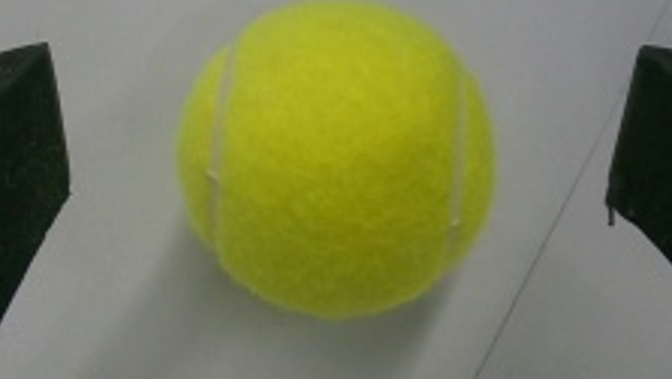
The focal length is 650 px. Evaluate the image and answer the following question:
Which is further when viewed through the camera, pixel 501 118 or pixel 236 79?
pixel 501 118

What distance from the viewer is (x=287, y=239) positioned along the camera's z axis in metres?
0.114

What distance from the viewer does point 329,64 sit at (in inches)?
4.44

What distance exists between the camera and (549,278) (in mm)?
179

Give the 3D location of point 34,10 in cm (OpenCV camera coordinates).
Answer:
(-8.4, -5.0, 17.4)

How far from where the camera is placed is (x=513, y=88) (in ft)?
0.654

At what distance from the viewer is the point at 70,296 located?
0.151 metres

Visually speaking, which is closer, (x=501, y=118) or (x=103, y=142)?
(x=103, y=142)

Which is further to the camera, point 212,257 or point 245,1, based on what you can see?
point 245,1

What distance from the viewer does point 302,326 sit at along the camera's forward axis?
0.160m

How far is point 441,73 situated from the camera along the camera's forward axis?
4.77 inches

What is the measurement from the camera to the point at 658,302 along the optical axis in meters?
0.183

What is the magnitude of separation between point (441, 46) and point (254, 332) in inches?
3.13

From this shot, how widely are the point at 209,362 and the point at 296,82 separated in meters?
0.075

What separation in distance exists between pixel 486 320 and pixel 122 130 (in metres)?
0.106

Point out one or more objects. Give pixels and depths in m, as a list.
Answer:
- yellow tennis ball (336, 160): 0.109 m

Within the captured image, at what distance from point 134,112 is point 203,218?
2.30 inches

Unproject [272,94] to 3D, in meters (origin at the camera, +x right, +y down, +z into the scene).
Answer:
(-0.011, -0.016, 0.111)
